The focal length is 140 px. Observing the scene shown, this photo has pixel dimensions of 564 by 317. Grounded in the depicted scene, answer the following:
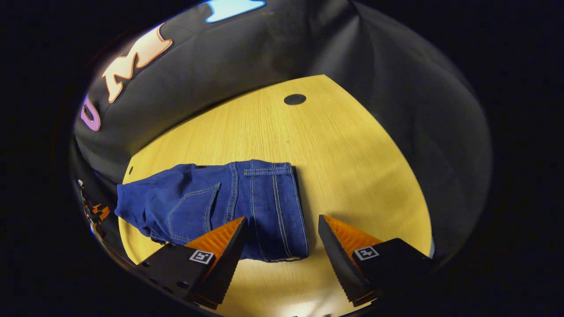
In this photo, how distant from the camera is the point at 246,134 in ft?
0.859

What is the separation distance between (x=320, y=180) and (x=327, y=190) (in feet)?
0.057

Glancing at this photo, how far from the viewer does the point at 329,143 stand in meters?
0.208

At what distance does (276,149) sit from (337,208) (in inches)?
5.33

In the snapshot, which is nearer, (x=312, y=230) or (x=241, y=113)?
(x=312, y=230)

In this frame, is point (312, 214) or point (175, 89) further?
point (175, 89)

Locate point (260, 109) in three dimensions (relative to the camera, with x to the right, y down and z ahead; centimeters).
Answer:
(-5.0, -13.3, 29.9)

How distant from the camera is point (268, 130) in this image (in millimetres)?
254

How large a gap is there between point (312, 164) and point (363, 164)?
74mm

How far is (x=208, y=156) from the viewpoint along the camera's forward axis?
0.255 metres

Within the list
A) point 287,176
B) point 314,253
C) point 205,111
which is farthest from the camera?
point 205,111

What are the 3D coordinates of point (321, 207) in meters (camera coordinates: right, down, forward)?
(0.047, 0.063, 0.160)

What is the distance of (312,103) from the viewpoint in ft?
0.900

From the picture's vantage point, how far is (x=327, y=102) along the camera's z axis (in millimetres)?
266

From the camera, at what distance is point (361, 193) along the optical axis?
15.6 cm

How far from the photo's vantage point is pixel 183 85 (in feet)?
0.857

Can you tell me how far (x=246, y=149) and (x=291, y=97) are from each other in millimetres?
177

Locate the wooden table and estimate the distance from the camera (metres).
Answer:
[343, 149], 0.195 metres

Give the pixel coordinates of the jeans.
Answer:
[211,207]
